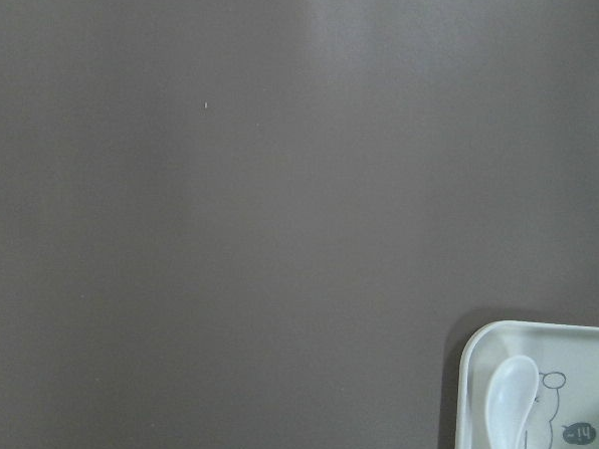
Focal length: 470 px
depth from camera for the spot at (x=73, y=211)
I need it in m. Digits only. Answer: 0.285
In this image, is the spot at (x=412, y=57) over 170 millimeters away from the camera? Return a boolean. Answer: true
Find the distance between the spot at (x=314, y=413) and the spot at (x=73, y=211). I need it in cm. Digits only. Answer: 19.9
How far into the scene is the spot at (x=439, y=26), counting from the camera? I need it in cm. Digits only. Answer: 34.1
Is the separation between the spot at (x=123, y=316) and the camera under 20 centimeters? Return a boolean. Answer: false
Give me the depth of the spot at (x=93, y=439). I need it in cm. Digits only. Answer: 27.9
